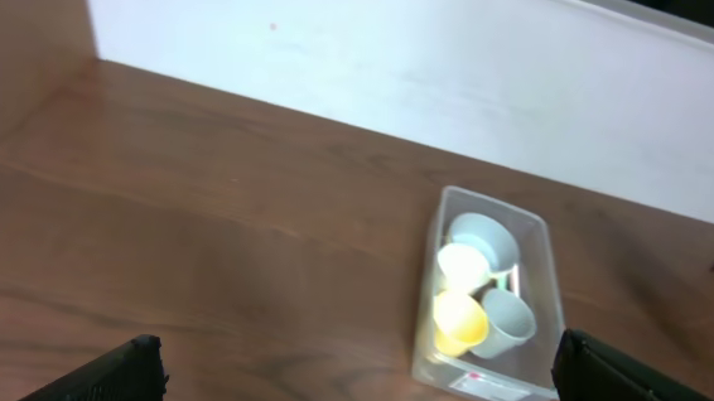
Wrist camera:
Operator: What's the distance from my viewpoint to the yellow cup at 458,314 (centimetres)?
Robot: Approximately 53.5 cm.
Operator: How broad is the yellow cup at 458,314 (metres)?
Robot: Roughly 0.068 m.
